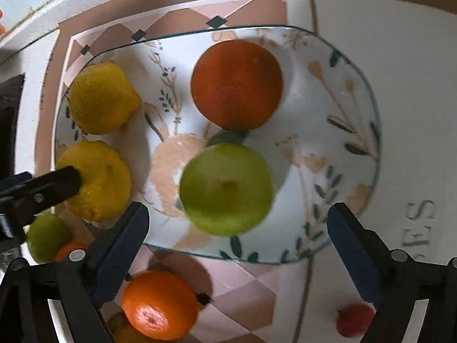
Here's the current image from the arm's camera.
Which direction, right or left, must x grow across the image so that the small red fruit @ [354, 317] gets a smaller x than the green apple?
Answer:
Left
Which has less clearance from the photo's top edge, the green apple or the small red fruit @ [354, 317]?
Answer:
The green apple
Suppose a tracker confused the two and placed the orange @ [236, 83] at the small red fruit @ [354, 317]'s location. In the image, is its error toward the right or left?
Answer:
Right
